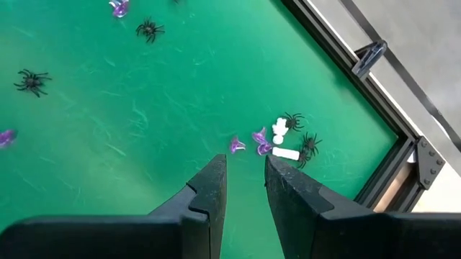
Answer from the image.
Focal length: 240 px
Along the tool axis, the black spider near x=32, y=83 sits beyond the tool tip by 16.2cm.
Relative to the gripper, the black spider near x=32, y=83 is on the left.
